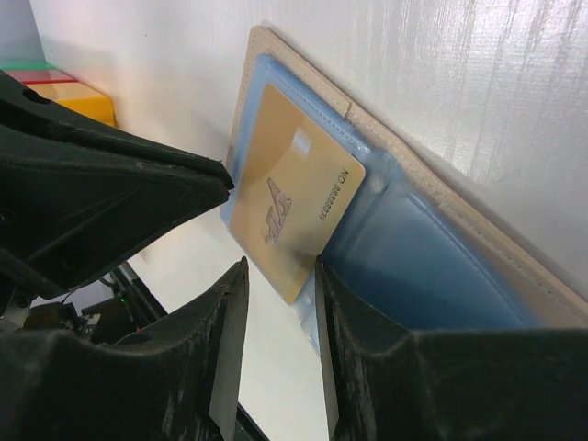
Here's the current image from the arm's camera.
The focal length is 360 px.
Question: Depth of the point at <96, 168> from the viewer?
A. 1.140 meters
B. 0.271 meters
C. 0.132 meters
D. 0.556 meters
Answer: C.

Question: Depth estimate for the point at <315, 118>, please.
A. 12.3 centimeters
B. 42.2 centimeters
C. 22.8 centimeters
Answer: A.

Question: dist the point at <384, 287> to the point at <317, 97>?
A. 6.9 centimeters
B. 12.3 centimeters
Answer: A.

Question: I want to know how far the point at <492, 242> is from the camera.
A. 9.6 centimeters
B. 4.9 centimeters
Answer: A.

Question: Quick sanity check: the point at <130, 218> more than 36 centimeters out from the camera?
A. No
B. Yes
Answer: A.

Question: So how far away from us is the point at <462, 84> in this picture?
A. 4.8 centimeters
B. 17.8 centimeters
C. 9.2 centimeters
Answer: C.

